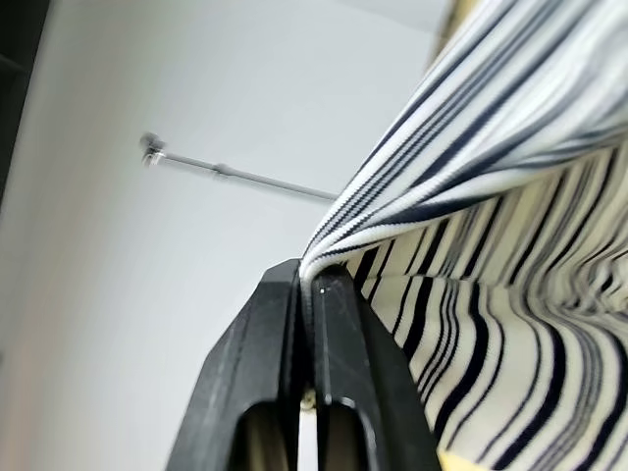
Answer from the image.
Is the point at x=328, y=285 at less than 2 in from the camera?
No.
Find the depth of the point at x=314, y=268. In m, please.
0.074 m.
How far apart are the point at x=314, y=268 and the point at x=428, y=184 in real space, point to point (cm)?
3.5 cm.
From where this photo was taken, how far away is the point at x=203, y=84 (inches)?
37.1 in.
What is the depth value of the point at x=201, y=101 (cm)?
94.7 cm.
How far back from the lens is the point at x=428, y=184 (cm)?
7.3 cm.
